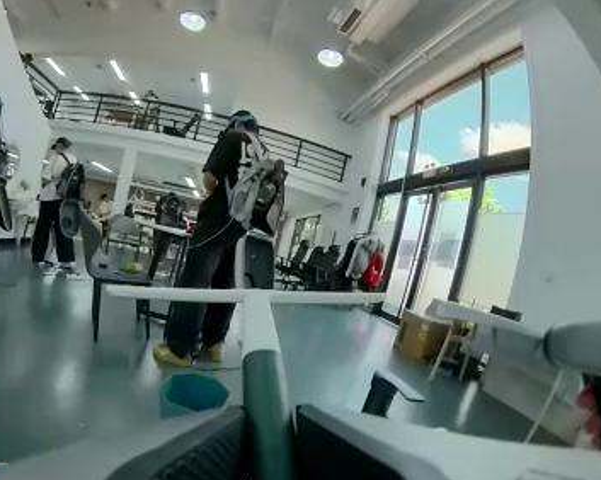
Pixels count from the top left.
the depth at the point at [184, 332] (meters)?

1.220 m

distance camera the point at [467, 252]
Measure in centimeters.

318.3 cm

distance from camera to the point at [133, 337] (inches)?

52.7 in

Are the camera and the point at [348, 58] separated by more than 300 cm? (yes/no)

Yes

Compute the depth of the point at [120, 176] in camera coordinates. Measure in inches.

192.0 in

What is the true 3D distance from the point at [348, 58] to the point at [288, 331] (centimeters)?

591.1 cm

